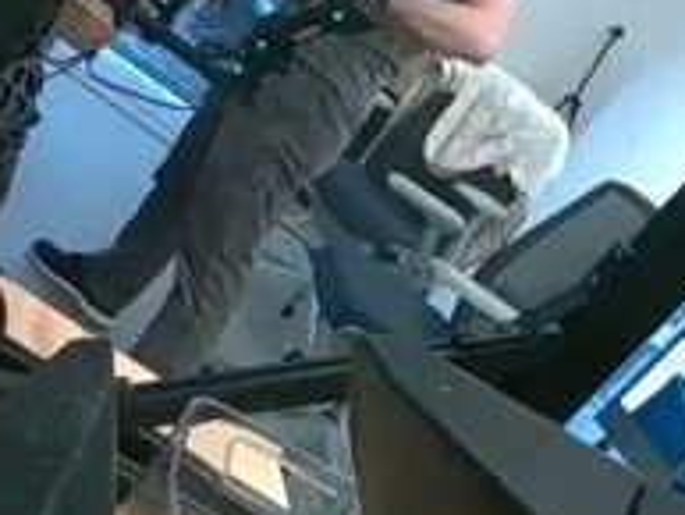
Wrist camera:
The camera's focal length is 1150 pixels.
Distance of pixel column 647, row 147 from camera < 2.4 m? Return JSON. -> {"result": false}
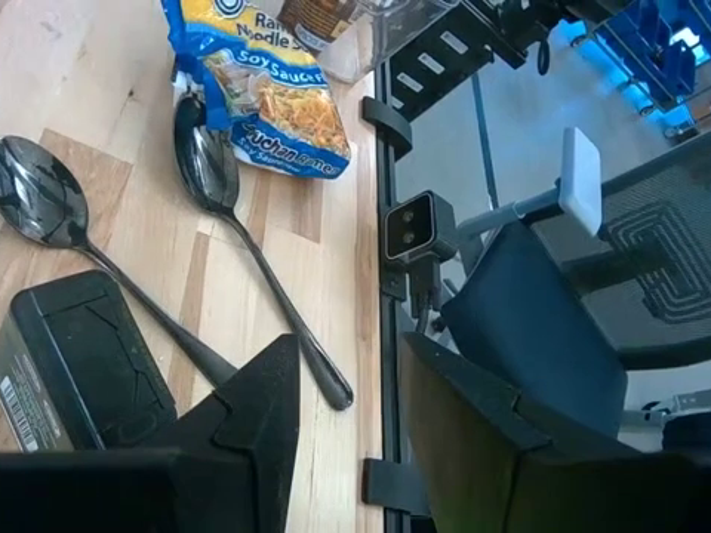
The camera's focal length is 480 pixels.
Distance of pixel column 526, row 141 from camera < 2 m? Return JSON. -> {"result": false}
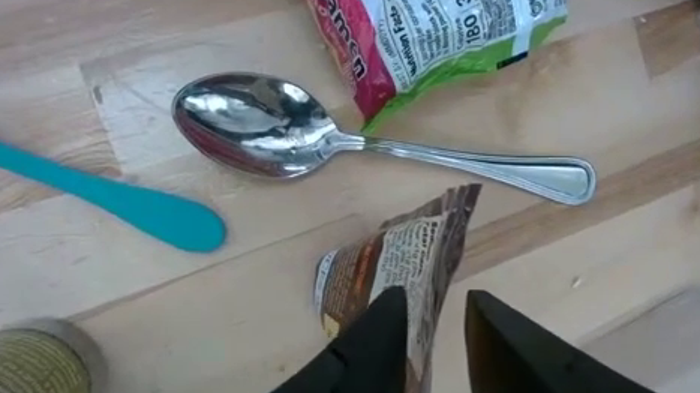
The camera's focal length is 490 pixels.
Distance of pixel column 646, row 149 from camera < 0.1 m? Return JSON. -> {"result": false}
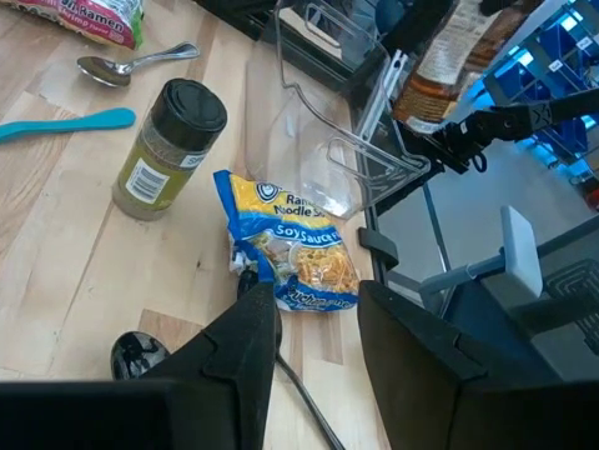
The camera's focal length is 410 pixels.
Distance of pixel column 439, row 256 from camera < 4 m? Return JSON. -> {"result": true}
